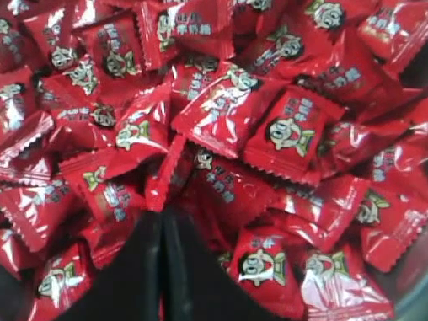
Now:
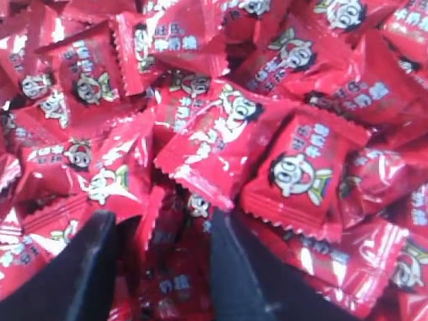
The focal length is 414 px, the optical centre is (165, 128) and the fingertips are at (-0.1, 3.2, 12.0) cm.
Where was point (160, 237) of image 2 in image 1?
[175, 180]
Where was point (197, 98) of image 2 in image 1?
[207, 74]
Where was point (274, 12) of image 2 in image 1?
[273, 10]
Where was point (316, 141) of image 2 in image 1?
[303, 110]
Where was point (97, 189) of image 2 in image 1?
[123, 139]
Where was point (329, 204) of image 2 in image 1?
[311, 157]
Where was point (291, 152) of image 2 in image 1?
[283, 116]
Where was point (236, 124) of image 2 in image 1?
[241, 93]
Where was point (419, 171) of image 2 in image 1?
[380, 138]
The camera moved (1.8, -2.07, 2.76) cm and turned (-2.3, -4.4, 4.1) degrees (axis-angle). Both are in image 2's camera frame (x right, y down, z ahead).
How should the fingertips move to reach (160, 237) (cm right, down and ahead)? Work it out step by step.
Match in image 1: (175, 180)
Lens distortion: small
With the camera's turn undone = (175, 180) rotated by (2.3, 4.4, -4.1) degrees = (210, 161)
Disparity in y = 161 - 237 = -76 px
Pixels from centre = 161 - 128 = 33 px
Depth = (focal length * move down - pixels from centre * move ahead) / disparity = (414 * (-2.07) - 33 * 2.76) / (-76) = (-856.98 - 91.08) / (-76) = -948.06 / (-76) = 12.5 cm
Right of the camera = (x - centre x) * depth / focal length = (160 - 165) * 12.5 / 414 = -0.2 cm
Down from the camera = (y - centre y) * depth / focal length = (237 - 128) * 12.5 / 414 = 3.3 cm
From the fingertips = (right, down, depth) - fingertips = (-0.2, 3.3, 12.5) - (-0.1, 3.2, 12.0) = (-0.1, 0.1, 0.5) cm
Would closing now pinch that exact spot? yes
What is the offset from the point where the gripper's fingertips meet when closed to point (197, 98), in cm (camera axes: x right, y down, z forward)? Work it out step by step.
Match in image 1: (207, 74)
Lens distortion: small
With the camera's turn undone = (207, 74) rotated by (2.3, 4.4, -4.1) degrees = (235, 52)
Disparity in y = 52 - 98 = -46 px
Pixels from centre = 52 - 128 = -76 px
Depth = (focal length * move down - pixels from centre * move ahead) / disparity = (414 * (-2.07) - (-76) * 2.76) / (-46) = (-856.98 - (-209.76)) / (-46) = -647.22 / (-46) = 14.1 cm
Right of the camera = (x - centre x) * depth / focal length = (197 - 165) * 14.1 / 414 = 1.1 cm
Down from the camera = (y - centre y) * depth / focal length = (98 - 128) * 14.1 / 414 = -1.0 cm
From the fingertips = (right, down, depth) - fingertips = (1.1, -1.0, 14.1) - (-0.1, 3.2, 12.0) = (1.2, -4.2, 2.1) cm
Would closing now pinch that exact spot? no
